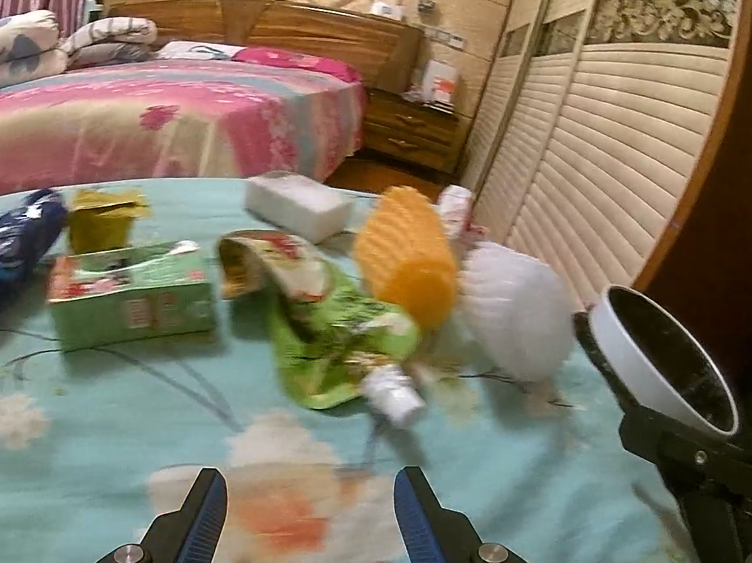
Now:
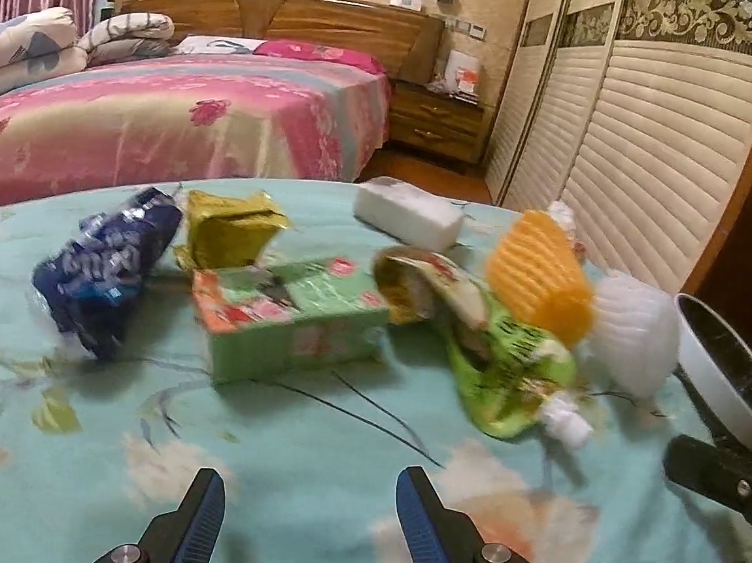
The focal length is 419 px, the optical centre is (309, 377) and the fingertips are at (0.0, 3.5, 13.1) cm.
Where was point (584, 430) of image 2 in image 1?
[411, 404]
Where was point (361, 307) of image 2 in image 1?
[183, 282]
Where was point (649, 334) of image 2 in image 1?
[515, 305]
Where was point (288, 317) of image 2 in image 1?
[115, 290]
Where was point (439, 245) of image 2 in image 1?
[317, 231]
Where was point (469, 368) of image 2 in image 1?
[293, 340]
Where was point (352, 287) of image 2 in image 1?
[186, 265]
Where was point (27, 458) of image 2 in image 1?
out of view
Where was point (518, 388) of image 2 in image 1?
[345, 361]
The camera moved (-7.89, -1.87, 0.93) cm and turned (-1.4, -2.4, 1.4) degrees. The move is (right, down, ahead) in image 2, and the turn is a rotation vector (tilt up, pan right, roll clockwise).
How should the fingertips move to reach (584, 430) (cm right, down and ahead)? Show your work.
Same point in image 1: (411, 404)
Lens distortion: too large to triangulate
Depth by eye ≈ 16.2 cm
Right of the camera ≈ 12.8 cm
Down from the camera ≈ 2.4 cm
Offset = (right, down, depth) − fingertips = (12.8, 2.4, 16.2) − (0.0, 3.5, 13.1) = (12.8, -1.1, 3.1) cm
Would closing now pinch that exact spot? no
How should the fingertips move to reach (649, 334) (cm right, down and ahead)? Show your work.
Same point in image 1: (515, 305)
Lens distortion: too large to triangulate
Depth by eye ≈ 17.6 cm
Right of the camera ≈ 19.2 cm
Down from the camera ≈ -2.4 cm
Offset = (right, down, depth) − fingertips = (19.2, -2.4, 17.6) − (0.0, 3.5, 13.1) = (19.2, -5.9, 4.5) cm
Would closing now pinch that exact spot? no
